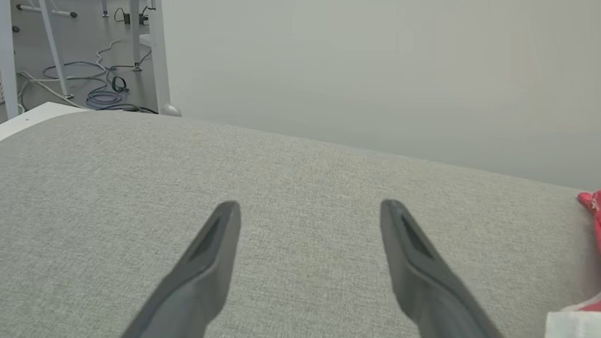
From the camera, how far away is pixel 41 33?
72.25 inches

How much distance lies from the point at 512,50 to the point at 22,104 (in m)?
1.408

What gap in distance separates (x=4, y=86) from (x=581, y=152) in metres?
1.329

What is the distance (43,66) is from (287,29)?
1.392m

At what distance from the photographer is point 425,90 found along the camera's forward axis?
58.6cm

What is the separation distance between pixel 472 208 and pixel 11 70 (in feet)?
3.752

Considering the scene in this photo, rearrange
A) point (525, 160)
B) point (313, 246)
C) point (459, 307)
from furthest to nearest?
point (525, 160)
point (313, 246)
point (459, 307)

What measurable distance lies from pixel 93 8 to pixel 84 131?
8.124 feet

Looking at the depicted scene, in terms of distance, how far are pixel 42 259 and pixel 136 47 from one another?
5.405ft

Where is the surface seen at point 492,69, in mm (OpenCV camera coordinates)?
(292, -152, 546)

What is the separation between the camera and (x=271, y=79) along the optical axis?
63.8 cm

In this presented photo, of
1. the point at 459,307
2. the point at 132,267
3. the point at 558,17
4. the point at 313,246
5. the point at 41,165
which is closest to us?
the point at 459,307

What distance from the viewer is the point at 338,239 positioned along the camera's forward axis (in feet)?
0.879

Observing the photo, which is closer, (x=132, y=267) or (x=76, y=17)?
(x=132, y=267)

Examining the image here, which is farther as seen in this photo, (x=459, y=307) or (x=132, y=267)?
(x=132, y=267)

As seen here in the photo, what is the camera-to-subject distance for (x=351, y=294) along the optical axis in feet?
0.745

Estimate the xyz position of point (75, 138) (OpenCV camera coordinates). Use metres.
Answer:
(-0.234, -0.032, 0.364)

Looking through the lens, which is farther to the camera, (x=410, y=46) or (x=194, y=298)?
(x=410, y=46)

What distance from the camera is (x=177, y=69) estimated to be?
67.8 cm

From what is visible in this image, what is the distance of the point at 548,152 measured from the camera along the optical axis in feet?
1.934

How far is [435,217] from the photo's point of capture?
305 mm

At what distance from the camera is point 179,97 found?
27.92 inches

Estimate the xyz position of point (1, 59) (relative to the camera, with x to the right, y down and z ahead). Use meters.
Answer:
(-0.779, -0.288, 0.901)
